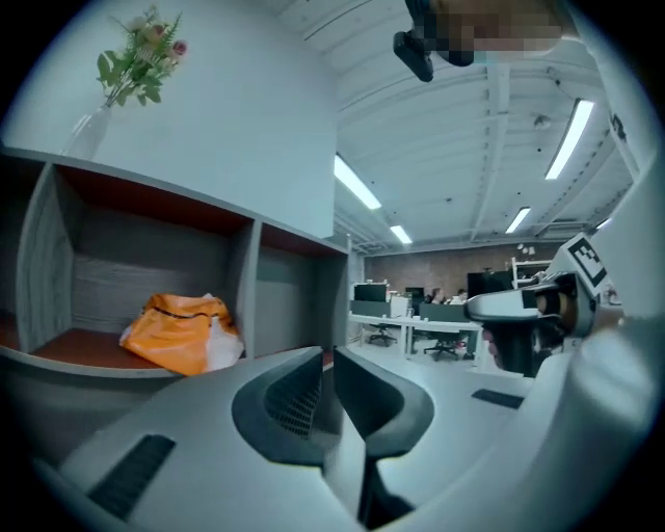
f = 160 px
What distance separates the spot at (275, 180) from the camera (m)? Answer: The estimated depth of the spot at (275, 180) from the camera is 0.41 m.
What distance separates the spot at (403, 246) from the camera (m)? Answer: The estimated depth of the spot at (403, 246) from the camera is 5.04 m.
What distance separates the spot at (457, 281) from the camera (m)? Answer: The estimated depth of the spot at (457, 281) from the camera is 4.05 m.
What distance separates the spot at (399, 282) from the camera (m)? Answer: The estimated depth of the spot at (399, 282) from the camera is 5.04 m.
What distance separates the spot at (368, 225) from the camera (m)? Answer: The estimated depth of the spot at (368, 225) from the camera is 4.16 m.
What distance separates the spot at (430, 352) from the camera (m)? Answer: The estimated depth of the spot at (430, 352) from the camera is 2.75 m.
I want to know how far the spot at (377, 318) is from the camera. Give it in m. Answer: From where the picture was taken, the spot at (377, 318) is about 2.47 m away.
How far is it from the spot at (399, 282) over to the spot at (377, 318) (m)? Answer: The actual distance between the spot at (399, 282) and the spot at (377, 318) is close to 3.00 m.
